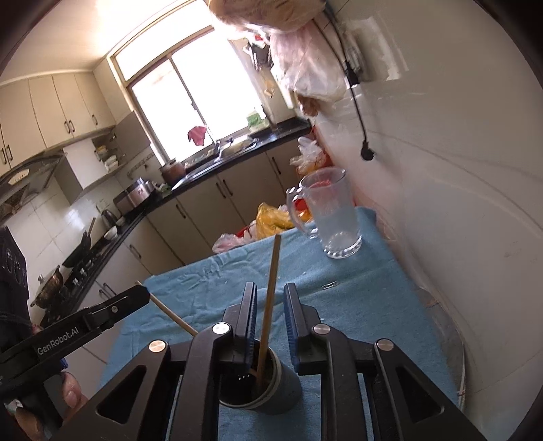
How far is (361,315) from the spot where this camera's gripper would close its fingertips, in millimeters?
209

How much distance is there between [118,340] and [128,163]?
2005 millimetres

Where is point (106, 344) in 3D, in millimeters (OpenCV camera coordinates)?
(-902, 616, 782)

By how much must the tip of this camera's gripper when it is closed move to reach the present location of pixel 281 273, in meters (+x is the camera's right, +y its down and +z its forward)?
(0.026, 0.040, 0.281)

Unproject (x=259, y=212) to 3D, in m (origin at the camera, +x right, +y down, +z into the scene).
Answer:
(-0.032, -0.086, 0.816)

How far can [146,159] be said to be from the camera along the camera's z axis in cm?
176.3

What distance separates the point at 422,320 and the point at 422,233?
236 millimetres

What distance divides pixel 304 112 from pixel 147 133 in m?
1.671

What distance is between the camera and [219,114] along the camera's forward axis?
1652 millimetres

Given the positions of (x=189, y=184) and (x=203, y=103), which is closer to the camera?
(x=189, y=184)

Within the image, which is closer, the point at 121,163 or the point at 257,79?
the point at 257,79

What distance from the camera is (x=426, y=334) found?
19.1 cm

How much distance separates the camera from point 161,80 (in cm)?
141.4

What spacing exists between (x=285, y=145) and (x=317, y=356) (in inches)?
52.46

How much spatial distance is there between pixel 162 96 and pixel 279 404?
90.42 inches

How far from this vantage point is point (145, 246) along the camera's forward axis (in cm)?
141.1

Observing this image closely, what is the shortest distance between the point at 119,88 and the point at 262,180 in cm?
184.2

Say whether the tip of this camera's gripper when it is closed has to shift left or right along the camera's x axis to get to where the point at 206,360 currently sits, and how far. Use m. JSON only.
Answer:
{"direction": "left", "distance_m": 0.022}

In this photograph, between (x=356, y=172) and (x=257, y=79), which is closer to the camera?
(x=356, y=172)

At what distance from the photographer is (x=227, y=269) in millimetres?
493

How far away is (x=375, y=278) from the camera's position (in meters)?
0.302

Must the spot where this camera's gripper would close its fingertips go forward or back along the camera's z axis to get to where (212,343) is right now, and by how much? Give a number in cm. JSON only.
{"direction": "back", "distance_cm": 6.1}

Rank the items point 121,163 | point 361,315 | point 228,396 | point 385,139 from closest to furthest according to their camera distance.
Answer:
1. point 228,396
2. point 361,315
3. point 385,139
4. point 121,163

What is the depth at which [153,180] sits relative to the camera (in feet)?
6.140

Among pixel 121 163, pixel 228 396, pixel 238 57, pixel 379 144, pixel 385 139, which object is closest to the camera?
pixel 228 396

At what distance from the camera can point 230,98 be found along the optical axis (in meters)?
1.564

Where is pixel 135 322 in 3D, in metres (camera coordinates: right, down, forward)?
(-0.373, 0.247, 0.465)
